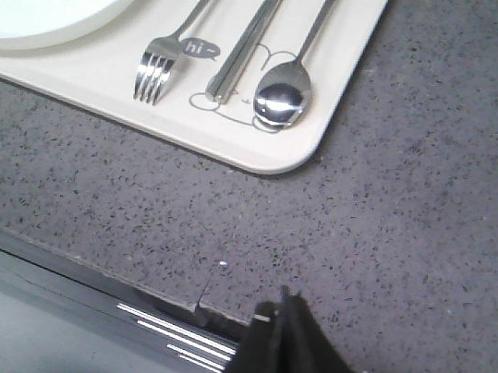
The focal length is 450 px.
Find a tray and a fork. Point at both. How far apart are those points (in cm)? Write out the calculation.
Tray: at (88, 71), depth ≈ 32.4 cm
Fork: at (162, 53), depth ≈ 31.2 cm
Offset in the image plane ≈ 5.6 cm
Depth offset = 32.4 − 31.2 = 1.2 cm
Straight-line distance = √(offset in the image plane² + depth offset²) = √(5.6² + 1.2²) = 5.7 cm
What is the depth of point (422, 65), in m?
0.325
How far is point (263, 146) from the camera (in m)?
0.294
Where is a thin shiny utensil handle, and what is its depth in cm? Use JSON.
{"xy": [219, 90], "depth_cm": 30.9}
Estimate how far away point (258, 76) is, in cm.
32.2
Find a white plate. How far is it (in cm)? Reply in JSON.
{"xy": [14, 23], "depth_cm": 34.2}
